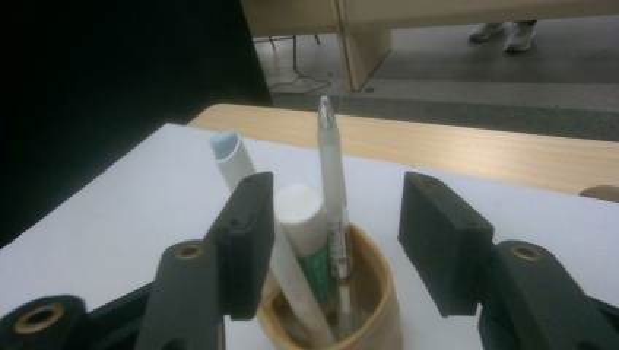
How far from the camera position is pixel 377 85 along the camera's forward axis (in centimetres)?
178.3

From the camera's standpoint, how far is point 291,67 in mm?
2251

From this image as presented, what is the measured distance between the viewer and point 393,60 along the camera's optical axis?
1.97m

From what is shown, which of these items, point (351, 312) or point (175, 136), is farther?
point (175, 136)

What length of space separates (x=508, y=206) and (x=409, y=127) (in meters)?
0.16

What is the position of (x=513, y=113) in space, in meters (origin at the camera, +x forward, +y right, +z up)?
(1.339, 0.872, 0.270)

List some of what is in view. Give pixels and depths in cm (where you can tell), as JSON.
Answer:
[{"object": "white glue stick", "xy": [304, 234], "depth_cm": 14.7}, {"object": "clear pen", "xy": [333, 190]}, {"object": "blue-tipped tube", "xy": [238, 169], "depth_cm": 10.2}]

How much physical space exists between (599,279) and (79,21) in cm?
115.1

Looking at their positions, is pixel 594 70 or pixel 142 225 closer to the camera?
pixel 142 225

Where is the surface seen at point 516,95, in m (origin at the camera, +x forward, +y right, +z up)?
(1.421, 0.939, 0.366)

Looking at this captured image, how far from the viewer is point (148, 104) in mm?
1034

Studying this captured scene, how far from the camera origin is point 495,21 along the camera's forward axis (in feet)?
4.32

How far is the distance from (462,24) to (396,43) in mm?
825

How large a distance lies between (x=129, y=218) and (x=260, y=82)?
1133 mm

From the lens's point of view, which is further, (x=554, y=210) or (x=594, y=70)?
(x=594, y=70)

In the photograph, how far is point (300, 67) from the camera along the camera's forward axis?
7.269 feet

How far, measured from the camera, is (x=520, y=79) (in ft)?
4.92

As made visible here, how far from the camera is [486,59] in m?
1.72
